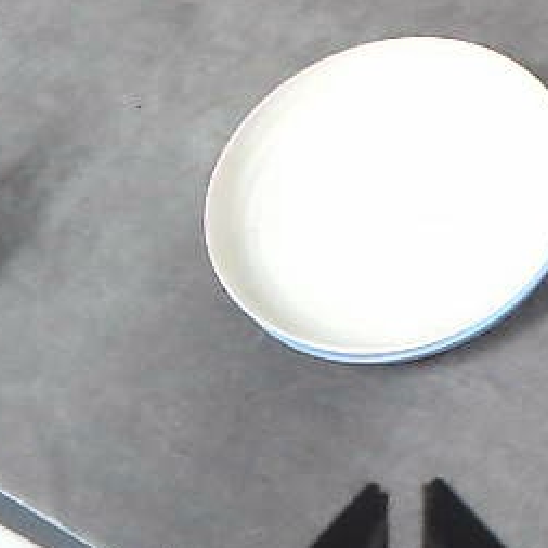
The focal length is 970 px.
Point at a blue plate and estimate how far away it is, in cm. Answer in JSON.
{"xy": [436, 345], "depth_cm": 45.9}
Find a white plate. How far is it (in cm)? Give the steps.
Pixel: (390, 189)
Opposite edges: (265, 328), (526, 68)
Size in pixels = √((526 − 265)² + (328 − 68)²) = 368 px
True size ≈ 19.7 cm
Distance from the camera = focal length × true size ÷ size in pixels = 970 × 19.7 ÷ 368 = 51.9 cm
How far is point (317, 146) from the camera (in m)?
0.57
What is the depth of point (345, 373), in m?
0.50
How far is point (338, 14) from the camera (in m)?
0.64
